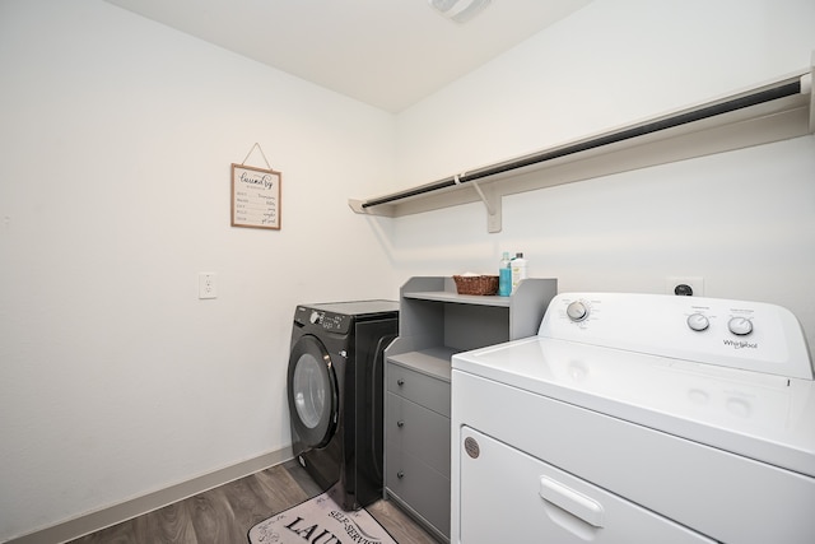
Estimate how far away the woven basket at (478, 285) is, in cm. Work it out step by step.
Edges: (455, 285), (498, 285)
True size ≈ 20.6 cm
Size in the image = 498 - 455 = 43 px
Focal length ≈ 340 px
Depth = focal length · true size / size in the image = 340 · 20.6 / 43 = 162.9 cm
